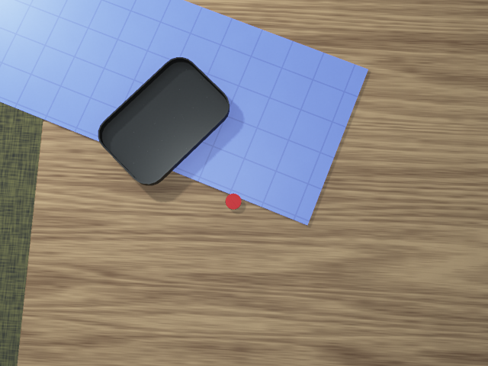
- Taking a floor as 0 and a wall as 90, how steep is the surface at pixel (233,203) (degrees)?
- 0°
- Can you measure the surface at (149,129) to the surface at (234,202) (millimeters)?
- 157 millimeters
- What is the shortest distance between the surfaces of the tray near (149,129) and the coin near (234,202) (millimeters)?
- 79 millimeters
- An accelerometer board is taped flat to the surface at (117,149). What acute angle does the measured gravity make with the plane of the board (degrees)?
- 90°
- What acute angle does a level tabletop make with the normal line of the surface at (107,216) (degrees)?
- 90°
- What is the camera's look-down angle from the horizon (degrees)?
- 81°
